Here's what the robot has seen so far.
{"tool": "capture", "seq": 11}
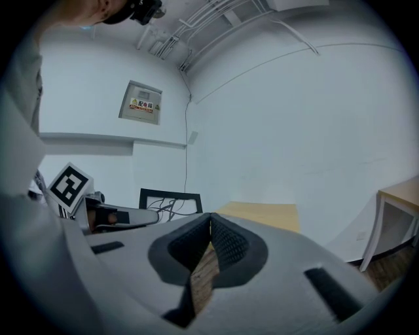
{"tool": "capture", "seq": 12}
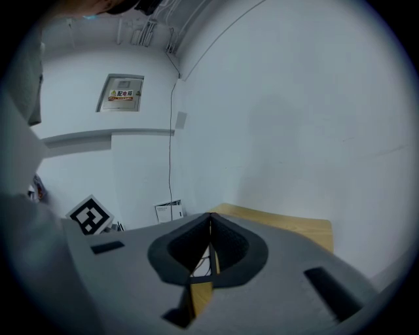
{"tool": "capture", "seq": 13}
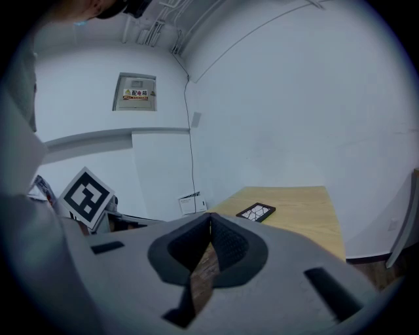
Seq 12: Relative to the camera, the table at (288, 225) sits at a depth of 285 millimeters.
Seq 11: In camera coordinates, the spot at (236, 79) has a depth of 907 millimeters.
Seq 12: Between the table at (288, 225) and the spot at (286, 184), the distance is 166 millimeters.
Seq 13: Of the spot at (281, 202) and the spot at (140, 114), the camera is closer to the spot at (281, 202).
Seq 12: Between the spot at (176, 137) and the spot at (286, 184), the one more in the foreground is the spot at (286, 184).
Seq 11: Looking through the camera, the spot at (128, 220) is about 116 millimeters away.
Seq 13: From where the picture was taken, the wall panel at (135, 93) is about 792 millimeters away.
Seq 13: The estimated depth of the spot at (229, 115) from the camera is 834 millimeters.
